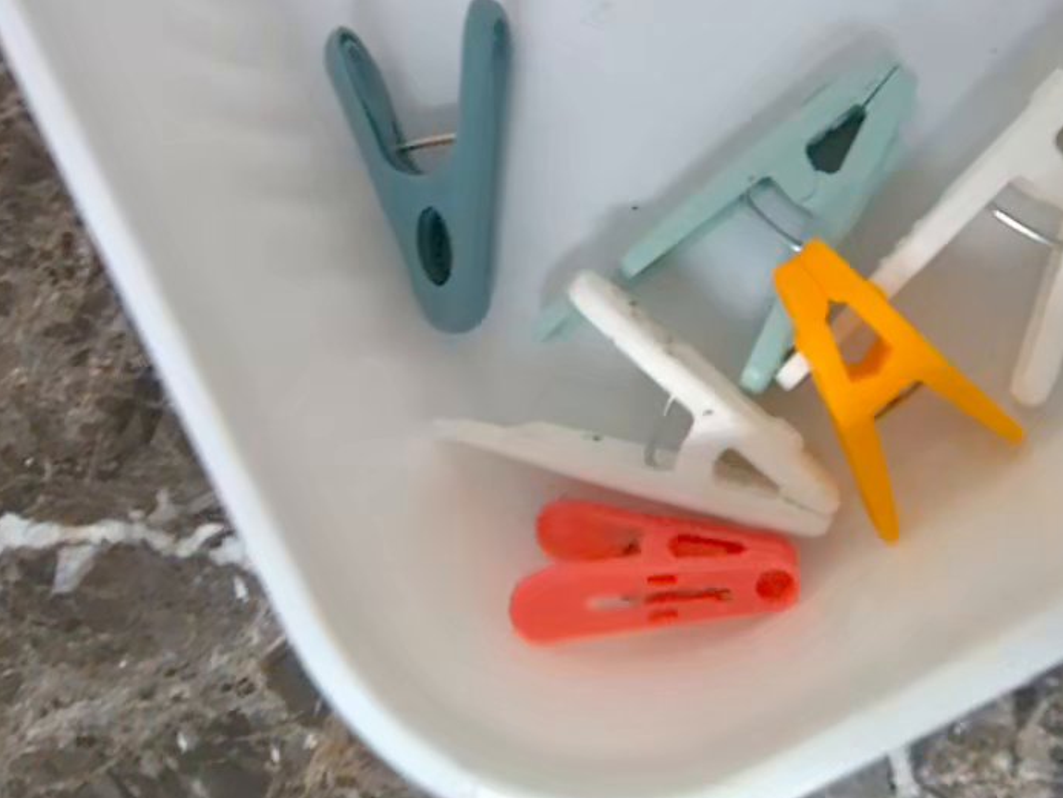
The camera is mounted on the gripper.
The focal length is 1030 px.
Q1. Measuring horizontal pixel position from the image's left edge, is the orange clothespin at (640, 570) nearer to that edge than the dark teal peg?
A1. No

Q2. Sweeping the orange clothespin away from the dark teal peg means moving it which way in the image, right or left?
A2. Right

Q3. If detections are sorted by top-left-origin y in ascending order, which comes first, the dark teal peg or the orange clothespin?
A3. The dark teal peg

